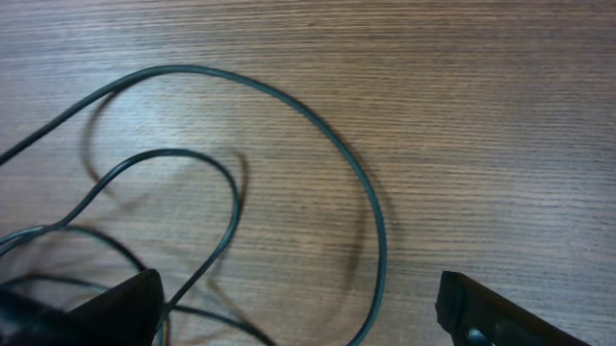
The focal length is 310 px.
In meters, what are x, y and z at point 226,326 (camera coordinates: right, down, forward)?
(-0.045, 0.089, 0.180)

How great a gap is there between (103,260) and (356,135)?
16.6cm

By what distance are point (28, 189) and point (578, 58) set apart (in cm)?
30.7

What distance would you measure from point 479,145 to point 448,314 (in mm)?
96

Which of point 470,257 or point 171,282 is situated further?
point 171,282

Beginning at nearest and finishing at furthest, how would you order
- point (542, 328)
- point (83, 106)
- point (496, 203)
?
point (542, 328) → point (496, 203) → point (83, 106)

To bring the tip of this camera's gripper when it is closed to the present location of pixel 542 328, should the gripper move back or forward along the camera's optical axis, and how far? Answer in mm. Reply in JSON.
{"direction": "back", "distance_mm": 33}

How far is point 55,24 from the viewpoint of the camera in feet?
0.574

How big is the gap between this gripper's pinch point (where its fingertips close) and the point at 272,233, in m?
0.079

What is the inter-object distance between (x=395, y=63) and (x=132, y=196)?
0.162 meters

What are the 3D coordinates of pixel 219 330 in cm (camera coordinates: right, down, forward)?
(-4.9, 9.2, 18.1)

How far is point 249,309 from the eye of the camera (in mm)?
177

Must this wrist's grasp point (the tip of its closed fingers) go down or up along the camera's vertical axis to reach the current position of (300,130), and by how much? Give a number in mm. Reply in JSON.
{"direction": "up", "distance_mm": 57}

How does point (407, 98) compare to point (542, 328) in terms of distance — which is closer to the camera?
point (542, 328)

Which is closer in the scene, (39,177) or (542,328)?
(542,328)

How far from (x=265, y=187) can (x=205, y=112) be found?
0.052m

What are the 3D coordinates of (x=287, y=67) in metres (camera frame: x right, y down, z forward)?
(-0.009, -0.055, 0.163)

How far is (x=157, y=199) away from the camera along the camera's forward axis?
0.178 m

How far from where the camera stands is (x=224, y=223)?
6.87 inches

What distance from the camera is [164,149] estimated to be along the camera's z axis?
0.573 feet

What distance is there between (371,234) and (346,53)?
95mm

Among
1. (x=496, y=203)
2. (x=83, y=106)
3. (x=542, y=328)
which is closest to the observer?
(x=542, y=328)

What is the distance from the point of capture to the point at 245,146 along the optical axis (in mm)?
169

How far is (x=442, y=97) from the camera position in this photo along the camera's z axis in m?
0.155

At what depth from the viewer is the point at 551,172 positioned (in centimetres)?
15.3

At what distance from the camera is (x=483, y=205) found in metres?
0.158

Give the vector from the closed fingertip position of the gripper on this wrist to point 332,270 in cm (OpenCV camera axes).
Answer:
(1.5, 1.9, 7.5)
